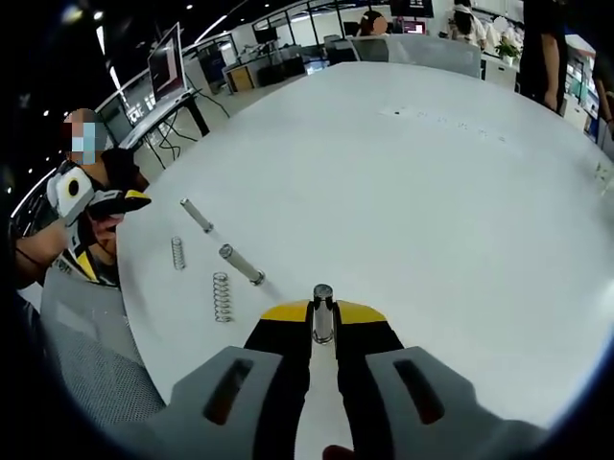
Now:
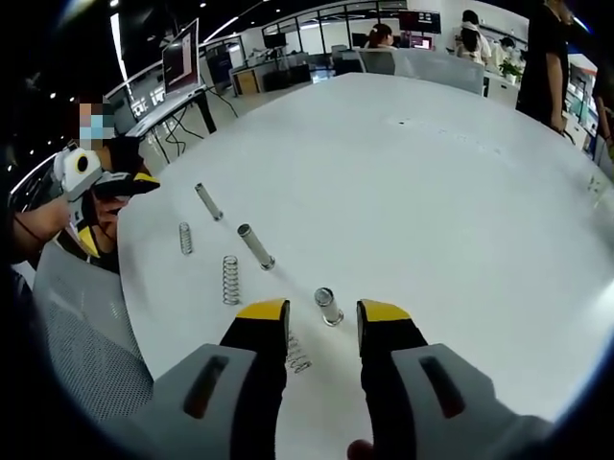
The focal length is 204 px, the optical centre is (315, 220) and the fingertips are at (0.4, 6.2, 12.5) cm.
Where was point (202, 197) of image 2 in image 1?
[190, 212]
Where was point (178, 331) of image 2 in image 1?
[178, 346]
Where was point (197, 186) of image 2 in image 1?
[184, 201]
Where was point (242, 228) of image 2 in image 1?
[223, 250]
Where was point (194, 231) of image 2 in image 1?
[185, 245]
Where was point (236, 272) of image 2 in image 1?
[226, 289]
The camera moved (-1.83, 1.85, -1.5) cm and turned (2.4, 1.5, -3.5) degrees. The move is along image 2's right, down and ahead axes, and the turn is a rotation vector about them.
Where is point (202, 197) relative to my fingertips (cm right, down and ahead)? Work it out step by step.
Same point in image 1: (190, 212)
Lens distortion: too large to triangulate
Depth ≈ 24.3 cm
Right of the camera ≈ -15.2 cm
Down from the camera ≈ -3.1 cm
From the fingertips = (right, down, depth) − fingertips = (-15.2, -3.1, 24.3) − (0.4, 6.2, 12.5) = (-15.6, -9.3, 11.8) cm
Would closing now pinch that exact spot? no
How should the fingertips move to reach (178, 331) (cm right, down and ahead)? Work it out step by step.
Same point in image 1: (178, 346)
Lens distortion: too large to triangulate
Depth ≈ 15.3 cm
Right of the camera ≈ -14.3 cm
Down from the camera ≈ 11.6 cm
From the fingertips = (right, down, depth) − fingertips = (-14.3, 11.6, 15.3) − (0.4, 6.2, 12.5) = (-14.7, 5.4, 2.8) cm
Would closing now pinch that exact spot? no
